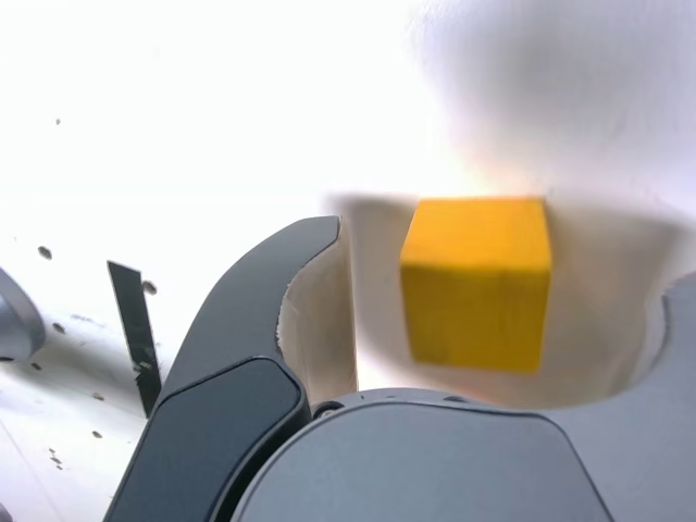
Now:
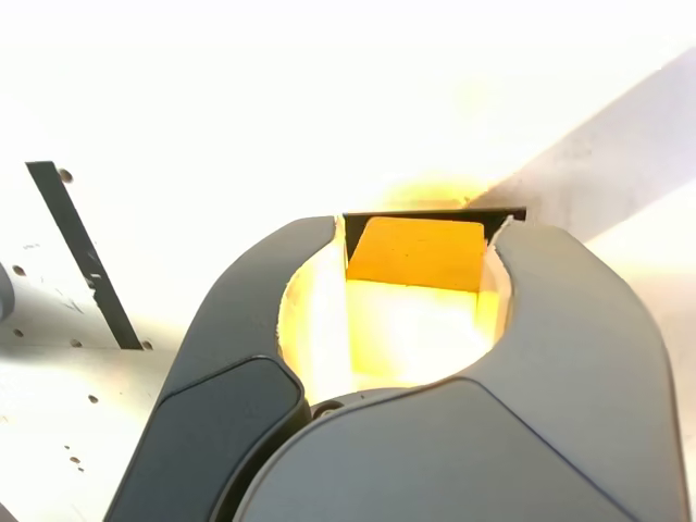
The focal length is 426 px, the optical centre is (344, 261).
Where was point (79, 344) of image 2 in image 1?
[102, 398]
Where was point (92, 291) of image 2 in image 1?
[136, 373]
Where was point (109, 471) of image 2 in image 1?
[90, 479]
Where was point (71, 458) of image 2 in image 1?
[53, 458]
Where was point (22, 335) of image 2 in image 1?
[40, 369]
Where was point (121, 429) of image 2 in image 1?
[117, 462]
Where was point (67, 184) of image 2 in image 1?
[148, 294]
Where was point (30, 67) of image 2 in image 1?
[152, 194]
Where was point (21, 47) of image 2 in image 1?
[149, 174]
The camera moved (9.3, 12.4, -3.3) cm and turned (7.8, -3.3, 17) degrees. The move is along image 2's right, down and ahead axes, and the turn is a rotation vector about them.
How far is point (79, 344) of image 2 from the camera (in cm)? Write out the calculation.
Same point in image 1: (102, 398)
Lens distortion: small
Corrected for the turn = (102, 398) rotated by (-7.8, 3.3, -17) degrees = (179, 525)
Shift in y = 525 - 344 = 181 px
Pixels from centre = 525 - 261 = 264 px
Depth = (focal length * move down - pixels from centre * move ahead) / shift = (426 * 12.4 - 264 * (-3.3)) / 181 = (5282.4 - (-871.2)) / 181 = 6153.6 / 181 = 34.0 cm
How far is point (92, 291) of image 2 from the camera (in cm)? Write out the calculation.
Same point in image 1: (136, 373)
Lens distortion: small
Corrected for the turn = (136, 373) rotated by (-7.8, 3.3, -17) degrees = (206, 489)
Shift in y = 489 - 291 = 198 px
Pixels from centre = 489 - 261 = 228 px
Depth = (focal length * move down - pixels from centre * move ahead) / shift = (426 * 12.4 - 228 * (-3.3)) / 198 = (5282.4 - (-752.4)) / 198 = 6034.8 / 198 = 30.5 cm
